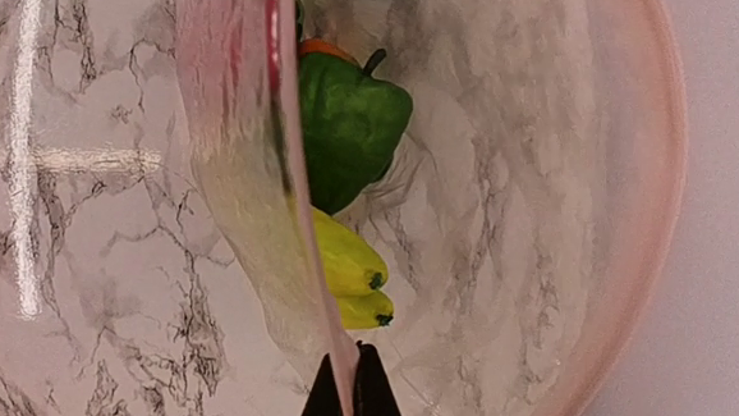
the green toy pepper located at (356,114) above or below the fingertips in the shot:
above
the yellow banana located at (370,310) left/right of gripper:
right
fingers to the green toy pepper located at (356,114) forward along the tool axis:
0.134 m
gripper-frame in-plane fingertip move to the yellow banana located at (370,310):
right 0.011 m, then down 0.025 m
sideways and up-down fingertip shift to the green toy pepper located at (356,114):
right 0.009 m, then up 0.009 m
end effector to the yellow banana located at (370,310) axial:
0.042 m
